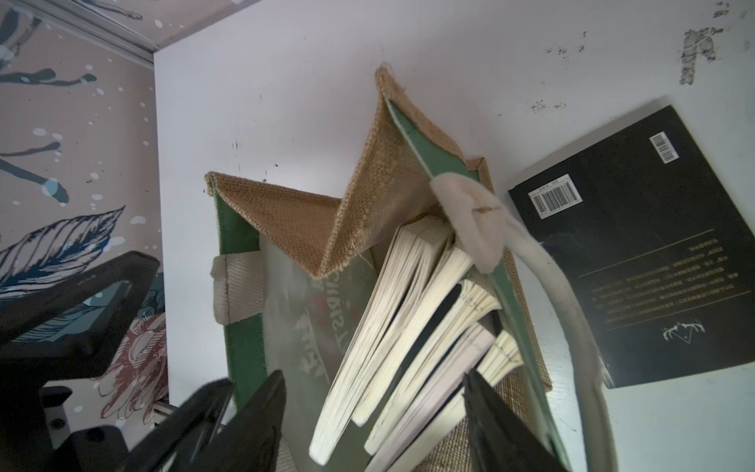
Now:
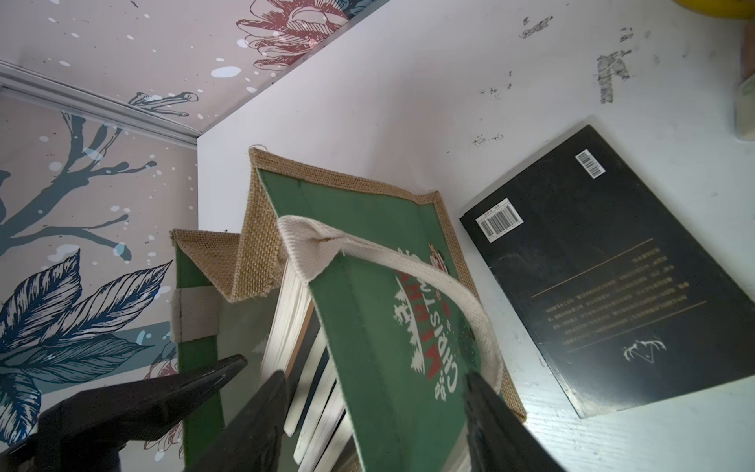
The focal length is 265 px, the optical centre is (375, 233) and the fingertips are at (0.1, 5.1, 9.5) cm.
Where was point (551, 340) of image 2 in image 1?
[591, 318]
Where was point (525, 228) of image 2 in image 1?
[582, 208]
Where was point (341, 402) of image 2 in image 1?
[441, 394]
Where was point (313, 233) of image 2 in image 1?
[474, 200]
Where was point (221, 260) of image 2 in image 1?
[272, 219]
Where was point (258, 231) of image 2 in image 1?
[360, 189]
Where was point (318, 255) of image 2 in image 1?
[483, 231]
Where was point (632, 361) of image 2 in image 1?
[670, 341]
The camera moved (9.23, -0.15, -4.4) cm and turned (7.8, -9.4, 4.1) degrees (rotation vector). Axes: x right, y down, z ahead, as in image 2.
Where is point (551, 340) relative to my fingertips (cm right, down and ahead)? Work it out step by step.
Same point in image 1: (591, 318)
Lens distortion: small
Without the rotation = (591, 318) rotated by (-7.8, 9.4, -4.1) degrees = (701, 358)
Disparity in x = 701 − 551 = 150 px
Pixels from centre = 701 − 375 = 326 px
Depth = (focal length × move right − pixels from centre × move ahead) ÷ disparity = (265 × 9.23 − 326 × (-4.4)) ÷ 150 = (2445.95 − (-1434.4)) ÷ 150 = 3880.35 ÷ 150 = 25.9 cm
Right of the camera ≈ 17.3 cm
Down from the camera ≈ 9.8 cm
From the fingertips = (right, down, depth) − fingertips = (17.3, 9.8, 25.9) − (0.1, 5.1, 9.5) = (17.2, 4.7, 16.4) cm
Between the fingers? no
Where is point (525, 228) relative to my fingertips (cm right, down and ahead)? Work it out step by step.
Same point in image 1: (582, 208)
Lens distortion: small
Without the rotation = (582, 208) rotated by (-7.8, 9.4, -4.1) degrees = (659, 224)
Disparity in x = 659 − 525 = 134 px
Pixels from centre = 659 − 375 = 284 px
Depth = (focal length × move right − pixels from centre × move ahead) ÷ disparity = (265 × 9.23 − 284 × (-4.4)) ÷ 134 = (2445.95 − (-1249.6)) ÷ 134 = 3695.55 ÷ 134 = 27.6 cm
Right of the camera = (x − centre x) × depth ÷ focal length = (525 − 375) × 27.6 ÷ 265 = 15.6 cm
Down from the camera = (y − centre y) × depth ÷ focal length = (228 − 233) × 27.6 ÷ 265 = -0.5 cm
From the fingertips = (right, down, depth) − fingertips = (15.6, -0.5, 27.6) − (0.1, 5.1, 9.5) = (15.5, -5.6, 18.1) cm
Between the fingers? no
